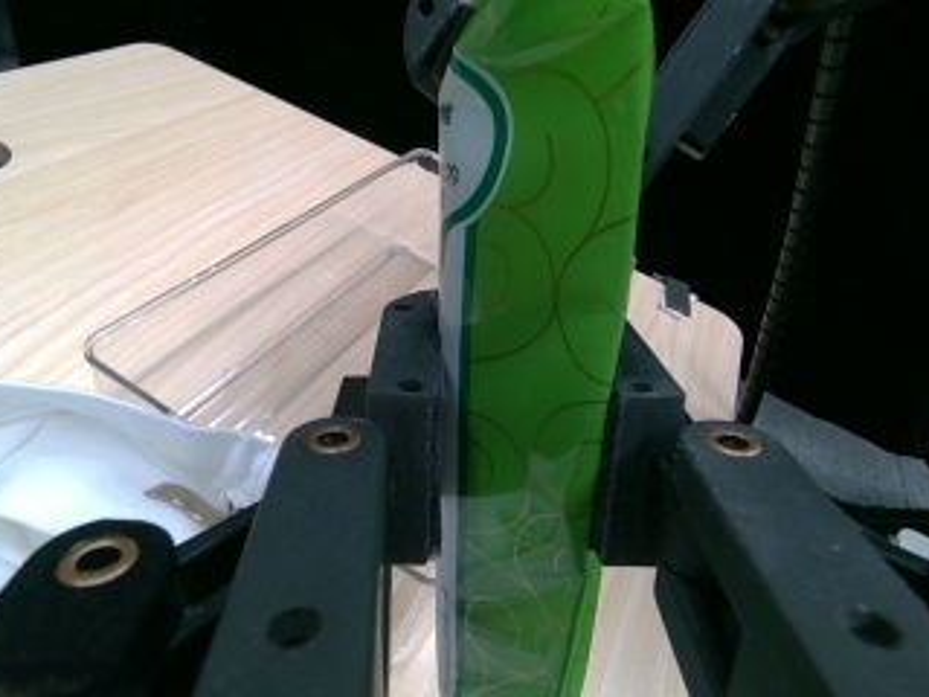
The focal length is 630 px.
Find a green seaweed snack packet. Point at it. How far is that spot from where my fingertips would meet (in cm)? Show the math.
Where the fingertips would meet: pixel (511, 359), depth ≈ 11.2 cm
Green seaweed snack packet: pixel (547, 79), depth ≈ 6.7 cm
Forward = object depth - fingertip depth = 6.7 - 11.2 = -4.5 cm
Right of the fingertips ≈ 0.0 cm
Down from the fingertips ≈ -3.0 cm
Total distance = √(forward² + right² + down²) = √((-4.5)² + 0.0² + (-3.0)²) = 5.4 cm
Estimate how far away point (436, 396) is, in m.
0.084
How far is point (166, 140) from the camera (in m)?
0.473
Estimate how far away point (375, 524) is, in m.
0.062
